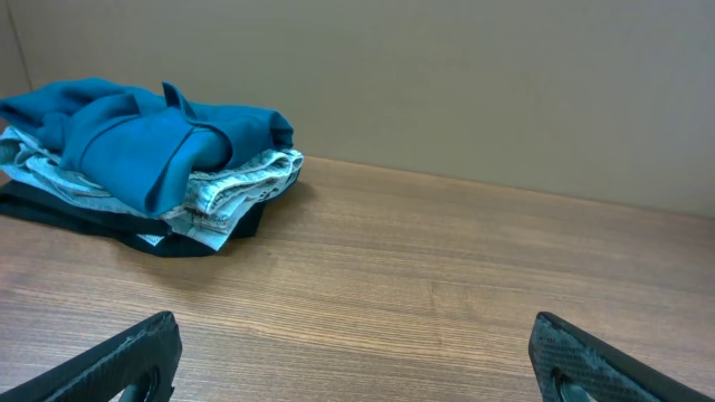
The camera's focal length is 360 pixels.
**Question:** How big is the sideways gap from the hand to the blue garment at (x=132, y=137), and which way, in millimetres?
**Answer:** left: 198

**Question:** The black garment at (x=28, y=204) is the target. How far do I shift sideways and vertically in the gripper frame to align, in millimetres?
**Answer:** left: 344 / down: 95

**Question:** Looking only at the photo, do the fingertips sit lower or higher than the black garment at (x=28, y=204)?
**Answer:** Lower.

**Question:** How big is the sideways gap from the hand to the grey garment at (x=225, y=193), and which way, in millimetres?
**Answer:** left: 127

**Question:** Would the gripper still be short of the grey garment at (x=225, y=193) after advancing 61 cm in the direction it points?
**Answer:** No.

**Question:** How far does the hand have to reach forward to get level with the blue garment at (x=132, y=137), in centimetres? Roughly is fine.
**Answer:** 24

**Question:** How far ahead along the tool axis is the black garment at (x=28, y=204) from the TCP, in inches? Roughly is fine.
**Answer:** 10

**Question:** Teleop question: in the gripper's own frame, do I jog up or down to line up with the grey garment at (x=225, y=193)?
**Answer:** down

